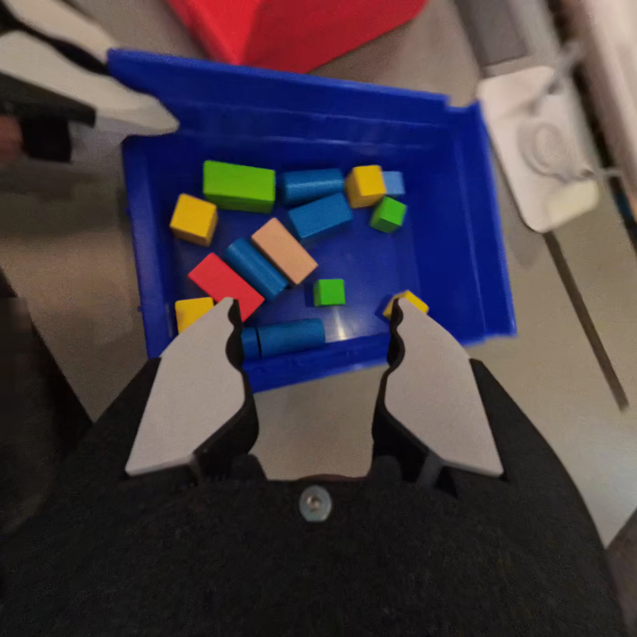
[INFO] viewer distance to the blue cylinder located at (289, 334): 245 mm.
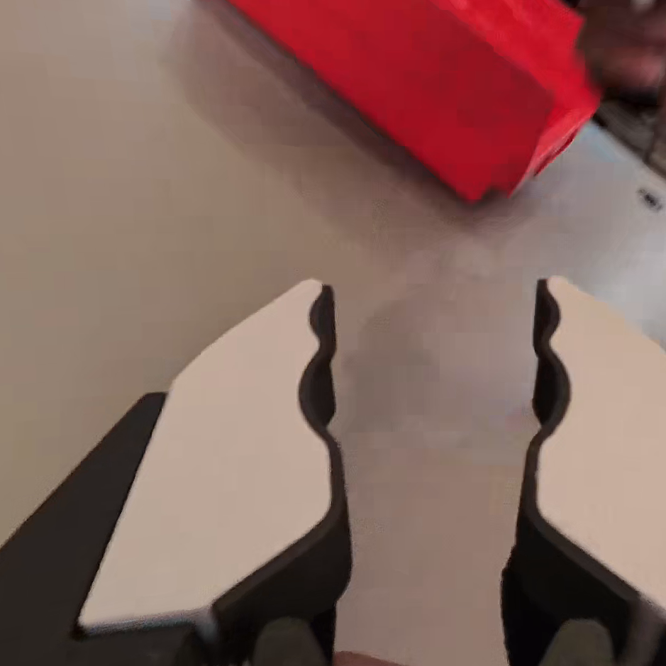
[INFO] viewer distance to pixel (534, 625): 220 mm.
